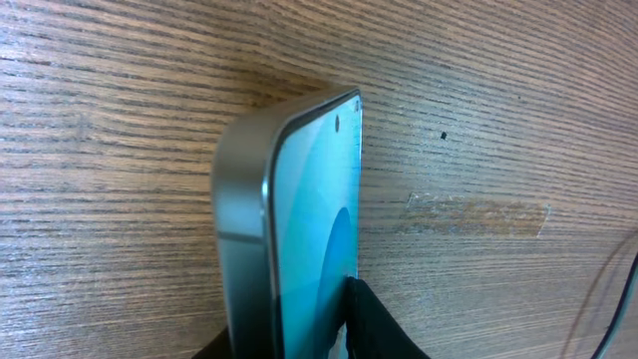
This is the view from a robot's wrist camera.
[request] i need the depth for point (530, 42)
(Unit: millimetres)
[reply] 122 millimetres, roughly.
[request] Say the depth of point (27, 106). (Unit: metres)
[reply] The camera is 0.072 metres from point (27, 106).
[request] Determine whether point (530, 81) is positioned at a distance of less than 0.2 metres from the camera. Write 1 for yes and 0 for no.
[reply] 1
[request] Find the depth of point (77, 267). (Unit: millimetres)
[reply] I'd say 86 millimetres.
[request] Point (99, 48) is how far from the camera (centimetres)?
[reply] That's 7.4 centimetres.
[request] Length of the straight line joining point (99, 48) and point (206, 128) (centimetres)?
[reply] approx 2.9 centimetres
